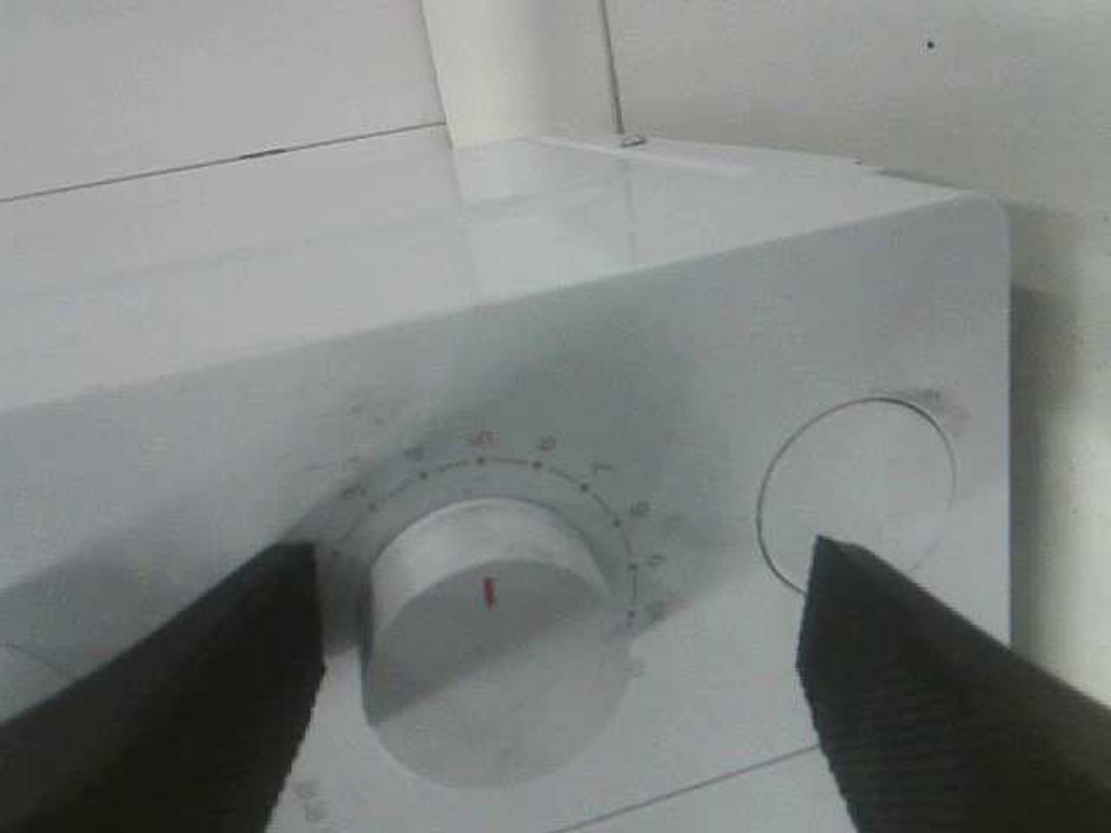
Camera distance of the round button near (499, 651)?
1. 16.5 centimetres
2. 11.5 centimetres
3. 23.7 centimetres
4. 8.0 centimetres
2.

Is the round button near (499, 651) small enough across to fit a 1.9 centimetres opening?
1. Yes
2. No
2.

